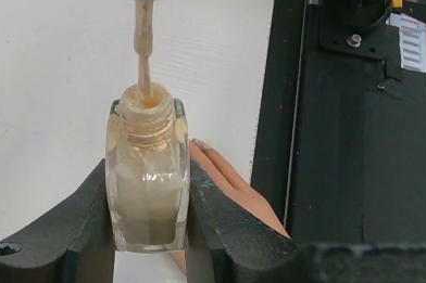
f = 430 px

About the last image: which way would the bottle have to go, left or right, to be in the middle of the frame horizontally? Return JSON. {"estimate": "right"}
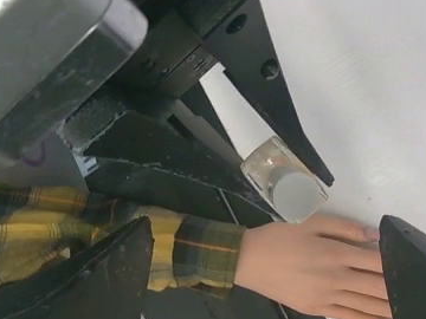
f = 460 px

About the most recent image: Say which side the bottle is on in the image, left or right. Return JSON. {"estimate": "right"}
